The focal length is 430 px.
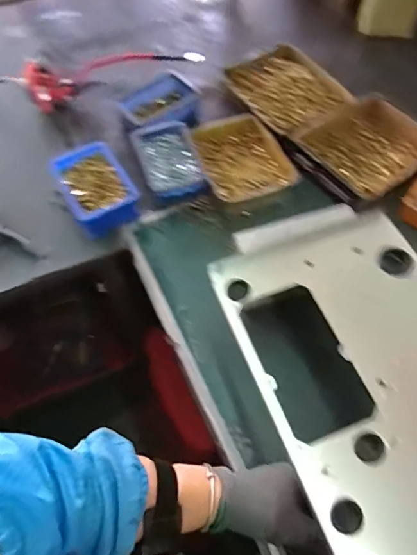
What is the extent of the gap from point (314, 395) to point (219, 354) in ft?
0.462

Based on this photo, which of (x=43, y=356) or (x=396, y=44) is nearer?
(x=396, y=44)

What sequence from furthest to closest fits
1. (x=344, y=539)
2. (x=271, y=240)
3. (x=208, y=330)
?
1. (x=208, y=330)
2. (x=271, y=240)
3. (x=344, y=539)

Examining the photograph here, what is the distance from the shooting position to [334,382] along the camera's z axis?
1.868ft

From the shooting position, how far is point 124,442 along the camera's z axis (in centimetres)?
38.3

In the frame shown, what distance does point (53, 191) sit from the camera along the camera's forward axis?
0.711 m

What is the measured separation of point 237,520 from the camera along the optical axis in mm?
402

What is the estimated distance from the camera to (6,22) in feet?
3.408

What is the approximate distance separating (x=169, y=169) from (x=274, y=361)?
1.212 feet

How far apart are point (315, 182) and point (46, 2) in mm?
876

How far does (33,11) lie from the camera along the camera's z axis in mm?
1059

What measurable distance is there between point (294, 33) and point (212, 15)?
24.0cm

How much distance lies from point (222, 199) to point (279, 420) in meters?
0.378

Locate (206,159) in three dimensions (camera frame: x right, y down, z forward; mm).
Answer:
(-3, -209, 753)

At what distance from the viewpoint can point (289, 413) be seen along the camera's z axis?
590 mm

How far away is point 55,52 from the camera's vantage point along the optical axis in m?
0.951

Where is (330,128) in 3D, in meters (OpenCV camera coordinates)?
(0.221, -0.271, 0.773)

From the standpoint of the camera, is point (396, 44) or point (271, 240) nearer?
point (271, 240)

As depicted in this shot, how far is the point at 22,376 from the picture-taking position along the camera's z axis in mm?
1061

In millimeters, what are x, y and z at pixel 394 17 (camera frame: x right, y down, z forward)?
(395, -552, 904)

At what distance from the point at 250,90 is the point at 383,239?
1.404 feet

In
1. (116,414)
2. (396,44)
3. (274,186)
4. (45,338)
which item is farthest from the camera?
(116,414)

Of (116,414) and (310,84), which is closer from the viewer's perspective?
(310,84)
